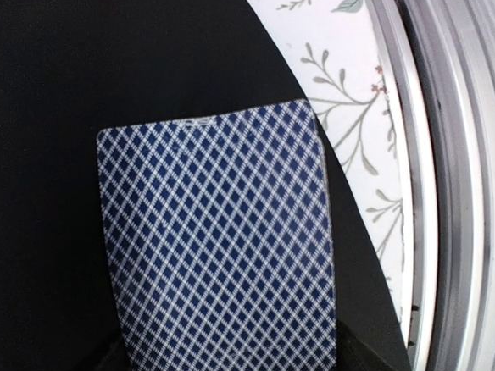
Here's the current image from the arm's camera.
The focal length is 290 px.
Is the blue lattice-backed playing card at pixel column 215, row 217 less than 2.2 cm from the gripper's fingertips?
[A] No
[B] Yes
A
